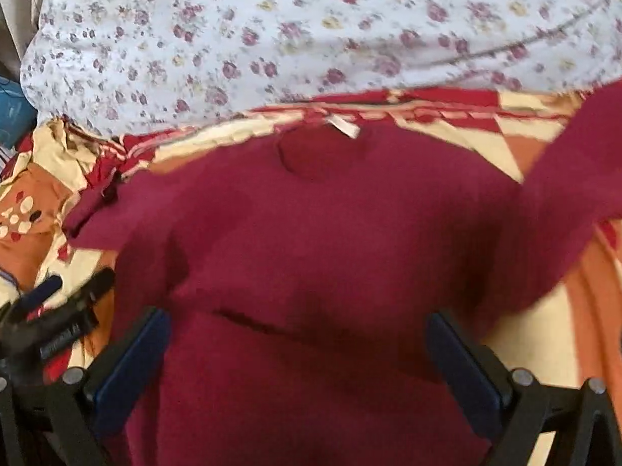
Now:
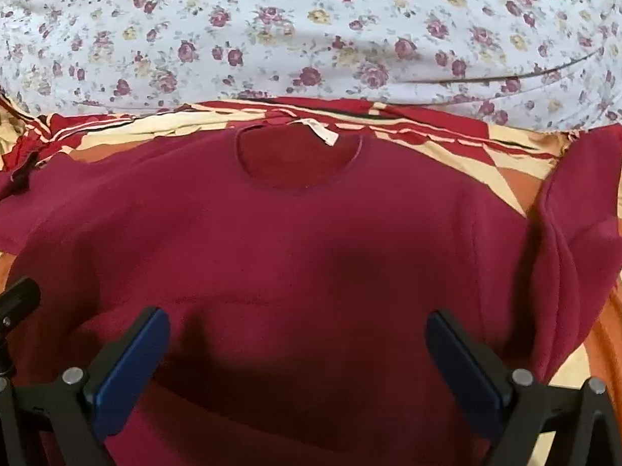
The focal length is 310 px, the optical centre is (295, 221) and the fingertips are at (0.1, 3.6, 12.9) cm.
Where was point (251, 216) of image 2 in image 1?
[292, 201]
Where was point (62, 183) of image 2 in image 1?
[146, 192]
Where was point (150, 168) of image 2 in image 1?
[216, 173]
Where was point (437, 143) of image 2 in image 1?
[447, 121]
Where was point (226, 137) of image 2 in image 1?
[270, 142]
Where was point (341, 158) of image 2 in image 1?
[361, 149]
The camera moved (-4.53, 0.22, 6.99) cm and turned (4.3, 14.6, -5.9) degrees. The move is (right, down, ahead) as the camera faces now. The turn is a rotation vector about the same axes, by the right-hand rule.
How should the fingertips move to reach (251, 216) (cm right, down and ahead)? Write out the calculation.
In image 1: (292, 201)
Lens distortion: small
Without the rotation = (292, 201) rotated by (-4.3, -14.6, 5.9) degrees = (212, 220)
Parallax in x = 212 - 251 = -39 px
Pixels from centre = 212 - 295 = -83 px
Depth = (focal length · move right - pixels from centre · move ahead) / parallax = (310 · (-4.53) - (-83) · 6.99) / (-39) = (-1404.3 - (-580.17)) / (-39) = -824.13 / (-39) = 21.1 cm
Right of the camera = (x - centre x) · depth / focal length = (251 - 295) · 21.1 / 310 = -3.0 cm
Down from the camera = (y - centre y) · depth / focal length = (216 - 221) · 21.1 / 310 = -0.3 cm
From the fingertips = (right, down, depth) - fingertips = (-3.0, -0.3, 21.1) - (0.1, 3.6, 12.9) = (-3.1, -3.9, 8.2) cm
Between the fingers? no
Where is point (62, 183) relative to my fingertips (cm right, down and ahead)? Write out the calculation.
In image 1: (146, 192)
Lens distortion: too large to triangulate
Depth by eye ≈ 22.9 cm
Right of the camera ≈ -22.0 cm
Down from the camera ≈ -3.5 cm
From the fingertips = (right, down, depth) - fingertips = (-22.0, -3.5, 22.9) - (0.1, 3.6, 12.9) = (-22.1, -7.1, 10.0) cm
Between the fingers? no
